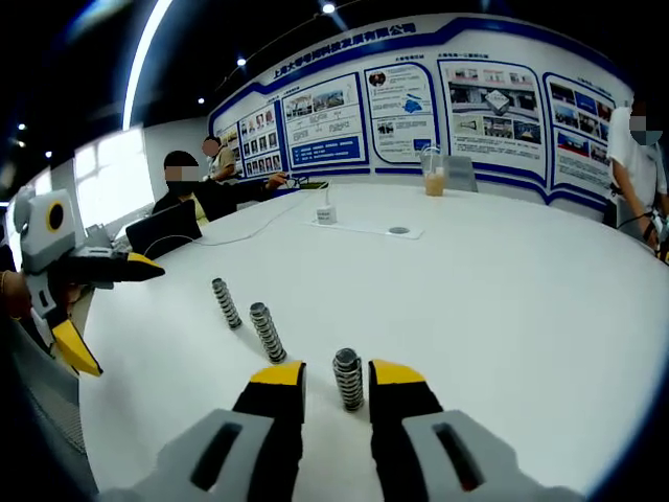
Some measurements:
| depth to the cup @ 436,175 | 66 centimeters. |
| depth to the spot at pixel 253,315 | 15 centimeters. |
| depth to the spot at pixel 468,206 | 57 centimeters. |
| depth to the spot at pixel 494,244 | 33 centimeters. |
| depth to the spot at pixel 365,169 | 223 centimeters. |
